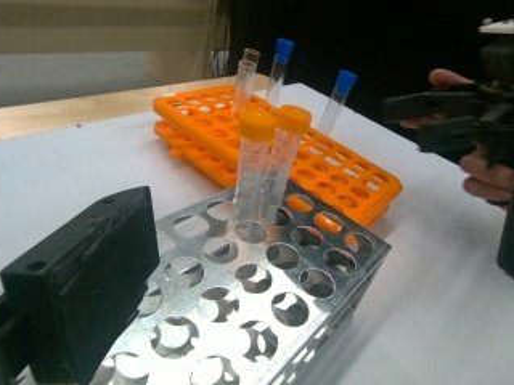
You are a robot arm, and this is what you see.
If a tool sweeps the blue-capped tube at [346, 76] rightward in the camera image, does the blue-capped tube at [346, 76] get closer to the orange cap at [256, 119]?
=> no
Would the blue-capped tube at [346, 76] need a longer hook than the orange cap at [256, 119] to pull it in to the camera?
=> yes
